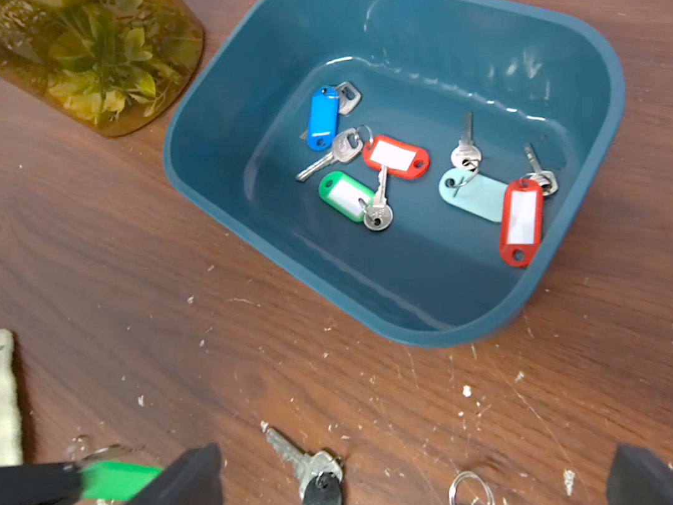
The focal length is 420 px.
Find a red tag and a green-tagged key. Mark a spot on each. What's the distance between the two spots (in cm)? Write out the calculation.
Red tag: pixel (523, 194), depth ~ 24.4 cm
Green-tagged key: pixel (343, 192), depth ~ 28.8 cm
Offset across the image ~ 10.9 cm
Depth offset = 28.8 - 24.4 = 4.4 cm
Distance = sqrt(offset across the image**2 + depth offset**2) = sqrt(10.9**2 + 4.4**2) = 11.8 cm
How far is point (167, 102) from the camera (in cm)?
40.1
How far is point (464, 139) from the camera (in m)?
0.28
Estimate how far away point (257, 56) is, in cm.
30.2
